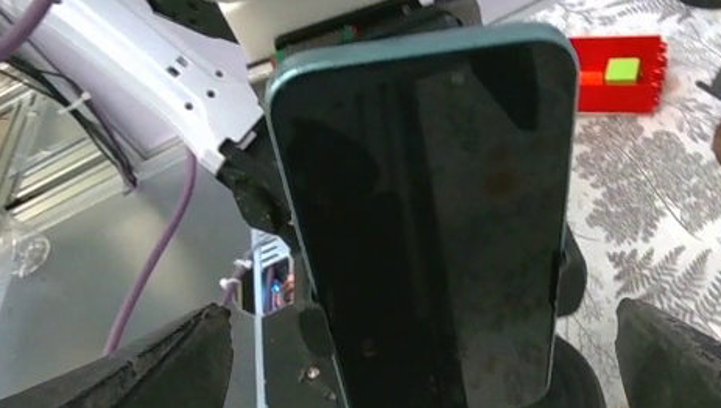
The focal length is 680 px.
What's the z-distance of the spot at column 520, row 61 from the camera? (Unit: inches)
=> 5.5 in
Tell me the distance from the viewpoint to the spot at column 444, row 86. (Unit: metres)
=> 0.142 m
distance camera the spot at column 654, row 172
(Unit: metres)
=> 0.508 m
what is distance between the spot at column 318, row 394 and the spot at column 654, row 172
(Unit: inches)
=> 12.3 in
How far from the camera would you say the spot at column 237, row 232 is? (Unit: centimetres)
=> 69.7 cm
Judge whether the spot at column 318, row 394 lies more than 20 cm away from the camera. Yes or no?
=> yes
